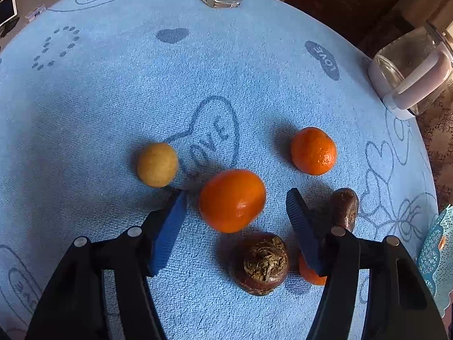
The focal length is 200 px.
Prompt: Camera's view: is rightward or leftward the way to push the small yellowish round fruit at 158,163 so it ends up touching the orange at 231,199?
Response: rightward

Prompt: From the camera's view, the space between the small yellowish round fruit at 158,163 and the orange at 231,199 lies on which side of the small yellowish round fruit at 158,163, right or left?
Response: right

